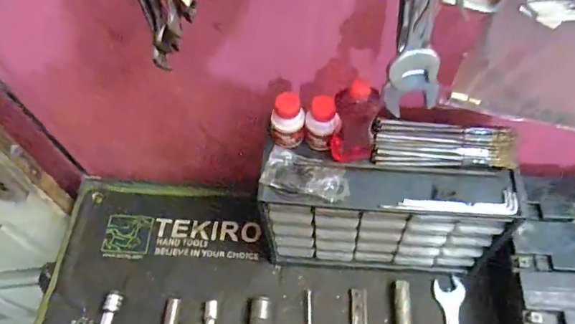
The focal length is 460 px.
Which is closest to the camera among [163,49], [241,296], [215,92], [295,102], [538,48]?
[538,48]

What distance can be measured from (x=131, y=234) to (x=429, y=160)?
47.2 centimetres

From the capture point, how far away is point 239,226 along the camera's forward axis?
72.0cm

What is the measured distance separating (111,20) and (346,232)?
1.262ft

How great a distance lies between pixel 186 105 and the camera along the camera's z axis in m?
0.616

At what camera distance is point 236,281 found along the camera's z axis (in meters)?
0.665

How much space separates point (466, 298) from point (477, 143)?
9.74 inches

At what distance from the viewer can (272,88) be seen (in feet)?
1.882

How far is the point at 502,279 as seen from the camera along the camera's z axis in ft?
1.940

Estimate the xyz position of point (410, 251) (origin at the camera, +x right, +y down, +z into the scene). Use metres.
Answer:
(0.168, 0.122, 0.623)

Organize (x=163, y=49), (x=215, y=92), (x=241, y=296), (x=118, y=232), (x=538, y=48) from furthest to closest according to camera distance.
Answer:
1. (x=118, y=232)
2. (x=241, y=296)
3. (x=215, y=92)
4. (x=163, y=49)
5. (x=538, y=48)

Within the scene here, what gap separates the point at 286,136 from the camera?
1.751 ft

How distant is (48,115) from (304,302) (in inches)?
17.76

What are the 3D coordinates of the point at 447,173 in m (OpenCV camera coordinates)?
(0.185, 0.014, 0.528)

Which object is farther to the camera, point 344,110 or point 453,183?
point 453,183

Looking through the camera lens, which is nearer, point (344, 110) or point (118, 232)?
point (344, 110)

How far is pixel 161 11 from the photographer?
40.1 cm

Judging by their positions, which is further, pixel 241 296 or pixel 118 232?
pixel 118 232

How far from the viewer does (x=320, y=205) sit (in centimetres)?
52.3

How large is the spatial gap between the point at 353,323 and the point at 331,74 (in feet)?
1.140

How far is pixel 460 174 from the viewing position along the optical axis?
52.6 centimetres

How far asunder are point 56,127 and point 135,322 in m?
0.306

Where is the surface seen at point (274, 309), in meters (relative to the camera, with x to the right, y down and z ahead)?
(-0.018, 0.210, 0.649)
